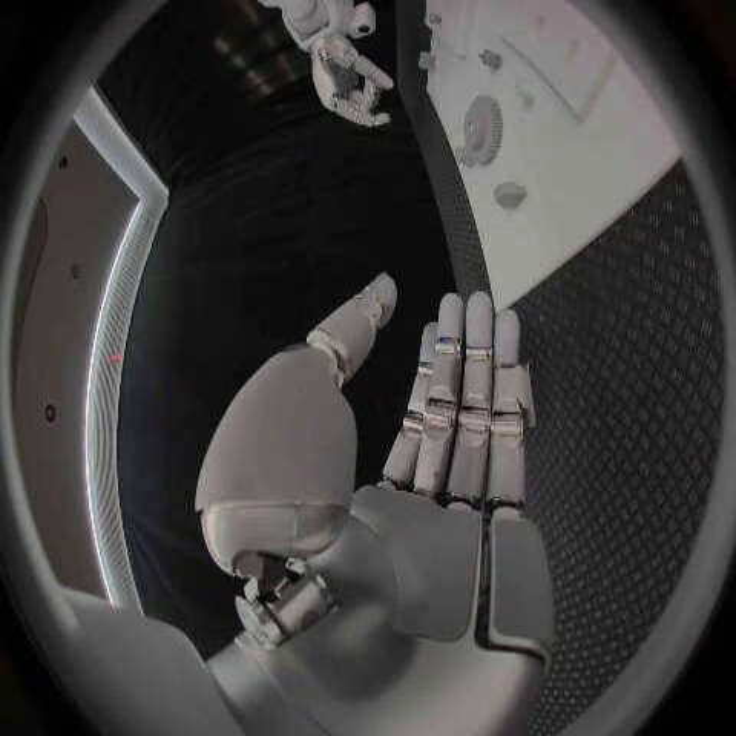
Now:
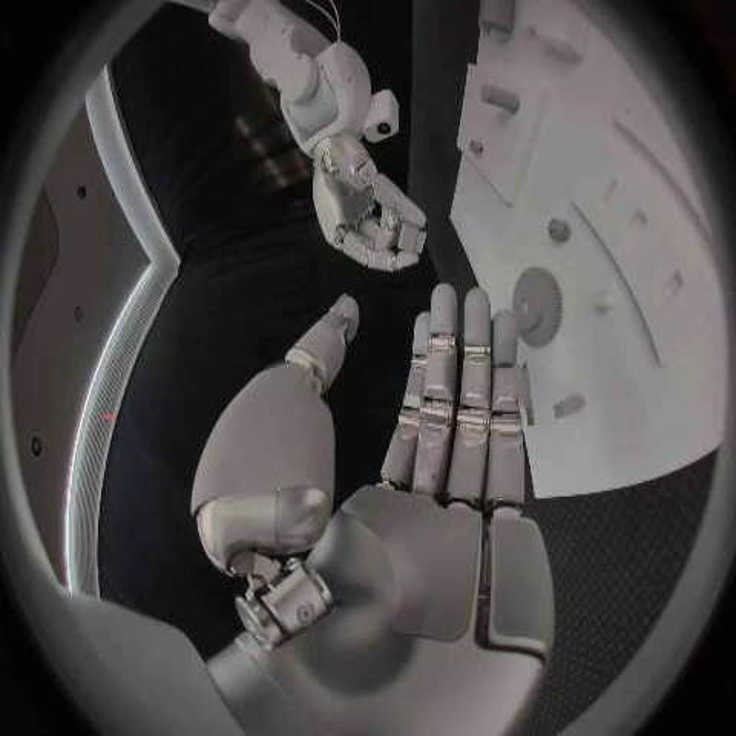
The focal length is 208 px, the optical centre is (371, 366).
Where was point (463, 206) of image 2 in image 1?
[434, 75]
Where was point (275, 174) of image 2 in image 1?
[258, 83]
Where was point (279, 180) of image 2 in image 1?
[263, 88]
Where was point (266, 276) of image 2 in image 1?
[256, 182]
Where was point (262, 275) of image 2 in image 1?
[253, 182]
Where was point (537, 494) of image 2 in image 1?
[500, 310]
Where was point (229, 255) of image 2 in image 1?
[217, 172]
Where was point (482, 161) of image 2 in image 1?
[441, 30]
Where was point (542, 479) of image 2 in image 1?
[503, 291]
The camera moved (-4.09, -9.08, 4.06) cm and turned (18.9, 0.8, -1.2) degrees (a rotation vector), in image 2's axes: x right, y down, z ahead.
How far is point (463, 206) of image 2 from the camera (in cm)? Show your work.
Same point in image 1: (434, 75)
Lens distortion: too large to triangulate
Depth by eye ≈ 28.1 cm
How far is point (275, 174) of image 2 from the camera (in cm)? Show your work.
Same point in image 1: (258, 83)
Lens distortion: too large to triangulate
Depth by eye ≈ 100.1 cm
